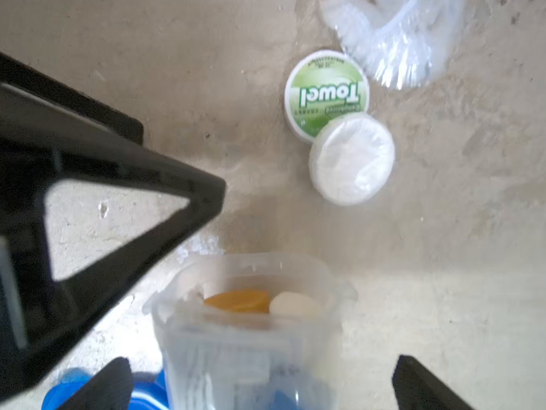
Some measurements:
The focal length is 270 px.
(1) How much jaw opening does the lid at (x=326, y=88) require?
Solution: 0.046 meters
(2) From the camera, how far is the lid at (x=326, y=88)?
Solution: 0.147 meters
